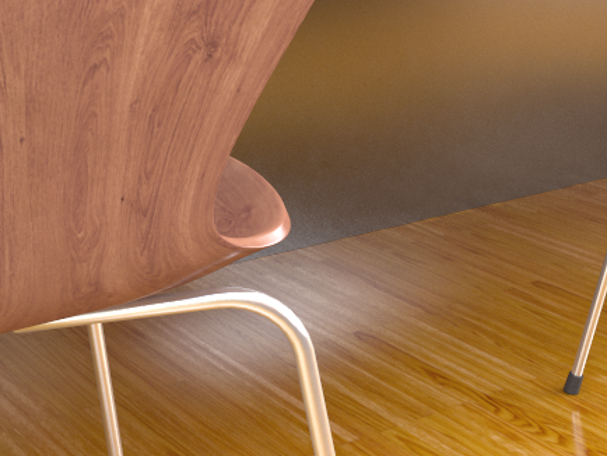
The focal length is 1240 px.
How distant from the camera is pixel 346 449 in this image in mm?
1280

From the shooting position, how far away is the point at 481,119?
6.64ft

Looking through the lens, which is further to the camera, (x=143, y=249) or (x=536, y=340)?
(x=536, y=340)

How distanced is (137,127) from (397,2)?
4.29ft

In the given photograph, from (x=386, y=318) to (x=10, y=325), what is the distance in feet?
3.38

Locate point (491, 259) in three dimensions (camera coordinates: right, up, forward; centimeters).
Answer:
(28, -5, 183)

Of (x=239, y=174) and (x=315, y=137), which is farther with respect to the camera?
(x=315, y=137)

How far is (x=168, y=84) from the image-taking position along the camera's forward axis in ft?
1.97

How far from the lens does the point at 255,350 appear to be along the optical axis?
1.51 meters

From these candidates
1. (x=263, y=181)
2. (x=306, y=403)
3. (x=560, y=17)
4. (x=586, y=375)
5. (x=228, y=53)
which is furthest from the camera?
(x=560, y=17)

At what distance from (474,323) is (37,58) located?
1.12 metres

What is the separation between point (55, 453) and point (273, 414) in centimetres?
24

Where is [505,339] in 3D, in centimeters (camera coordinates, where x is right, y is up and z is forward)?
(25, -14, 155)

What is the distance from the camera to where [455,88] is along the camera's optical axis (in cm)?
197

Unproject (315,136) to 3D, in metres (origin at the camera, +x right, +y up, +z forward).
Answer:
(0.02, 0.14, 1.83)

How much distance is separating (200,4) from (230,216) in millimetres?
201

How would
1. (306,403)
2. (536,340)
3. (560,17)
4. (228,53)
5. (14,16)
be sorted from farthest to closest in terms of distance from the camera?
(560,17)
(536,340)
(306,403)
(228,53)
(14,16)

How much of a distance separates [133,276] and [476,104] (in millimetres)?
1433

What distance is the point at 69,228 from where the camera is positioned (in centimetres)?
60

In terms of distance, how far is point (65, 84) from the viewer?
0.56 meters

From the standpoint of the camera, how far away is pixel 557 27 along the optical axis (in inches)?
81.6

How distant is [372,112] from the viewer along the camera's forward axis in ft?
6.18

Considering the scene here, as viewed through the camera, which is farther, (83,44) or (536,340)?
(536,340)
